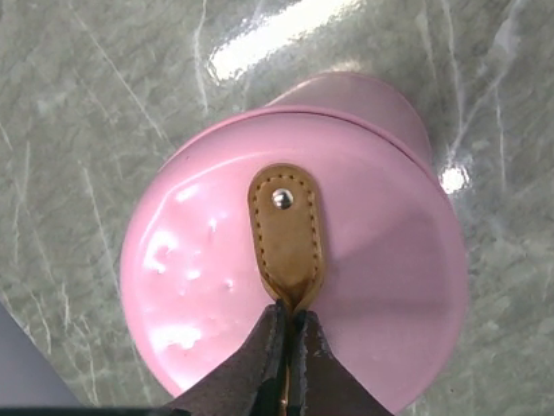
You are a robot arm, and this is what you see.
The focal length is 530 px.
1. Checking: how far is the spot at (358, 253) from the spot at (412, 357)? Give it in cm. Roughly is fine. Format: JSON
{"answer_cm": 4}
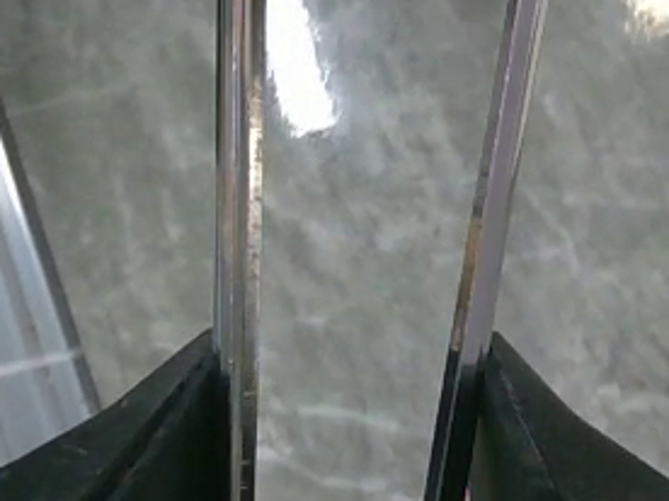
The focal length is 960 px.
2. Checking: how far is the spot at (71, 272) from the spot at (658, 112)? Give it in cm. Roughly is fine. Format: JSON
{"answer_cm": 24}
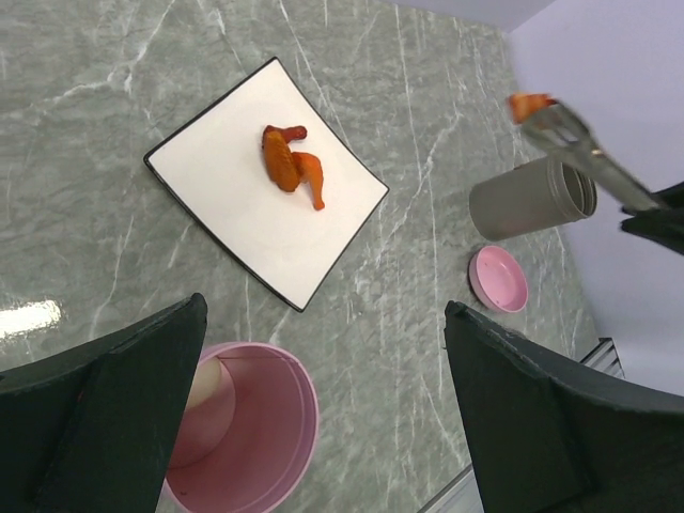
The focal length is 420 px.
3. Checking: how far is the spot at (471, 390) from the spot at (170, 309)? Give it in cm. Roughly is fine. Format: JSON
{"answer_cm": 9}
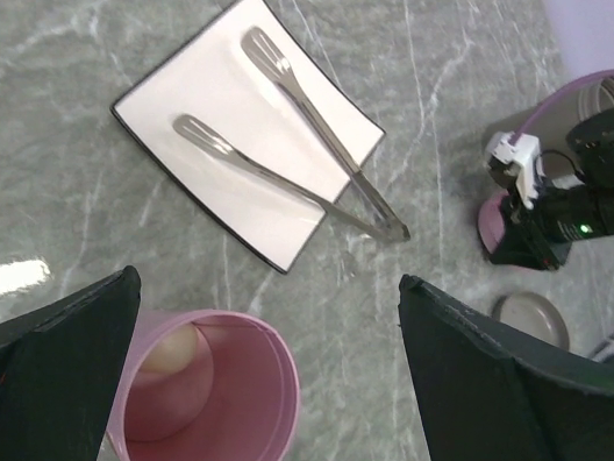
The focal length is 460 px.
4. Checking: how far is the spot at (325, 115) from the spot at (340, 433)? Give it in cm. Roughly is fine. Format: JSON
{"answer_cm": 33}
